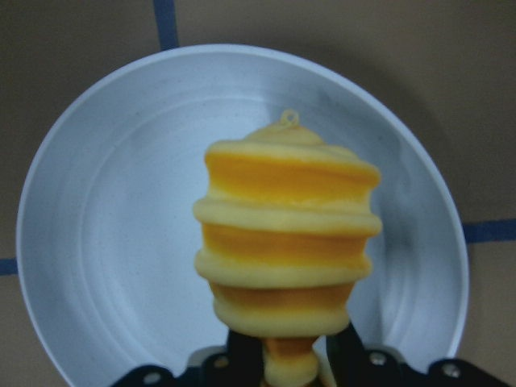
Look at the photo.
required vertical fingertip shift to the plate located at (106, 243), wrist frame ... Up 2.8 cm.
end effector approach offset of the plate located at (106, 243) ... 3.8 cm.
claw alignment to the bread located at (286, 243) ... Left 0.4 cm, then up 4.9 cm.
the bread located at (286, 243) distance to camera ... 10.7 cm.
